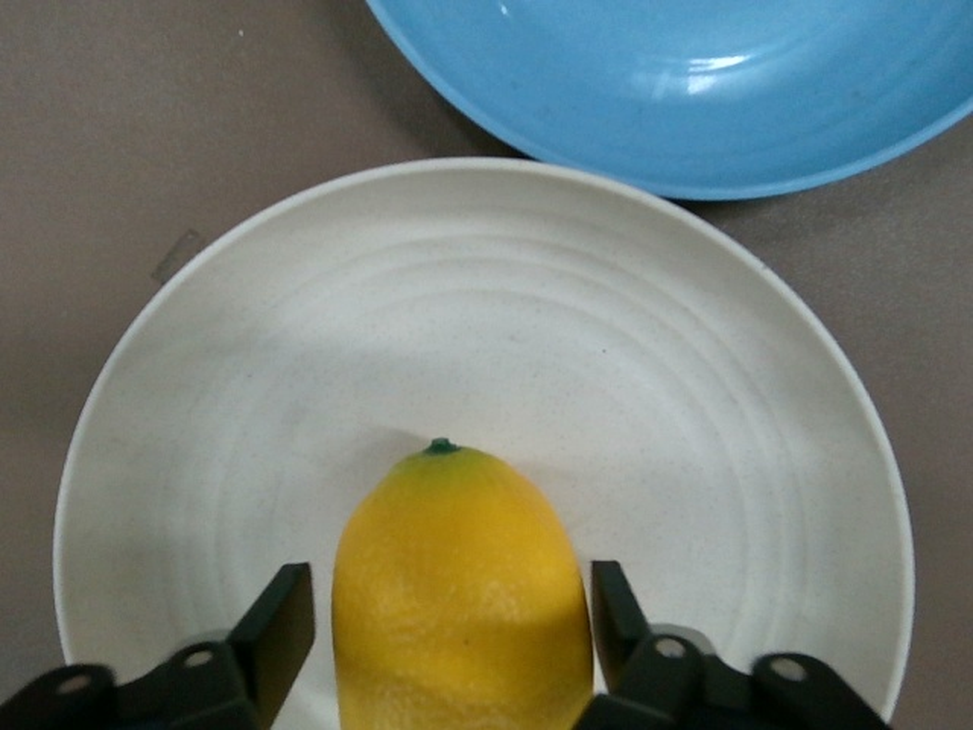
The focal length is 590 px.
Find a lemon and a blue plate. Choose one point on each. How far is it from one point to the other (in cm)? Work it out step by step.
Lemon: at (462, 601), depth ≈ 11.9 cm
Blue plate: at (683, 76), depth ≈ 16.3 cm
Gap across the image ≈ 14.1 cm
Depth gap = 16.3 − 11.9 = 4.4 cm
Distance = √(gap across the image² + depth gap²) = √(14.1² + 4.4²) = 14.8 cm
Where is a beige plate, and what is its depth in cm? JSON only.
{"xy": [732, 425], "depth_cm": 16.4}
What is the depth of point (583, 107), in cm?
16.0
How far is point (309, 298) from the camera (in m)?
0.163
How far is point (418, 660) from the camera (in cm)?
11.7
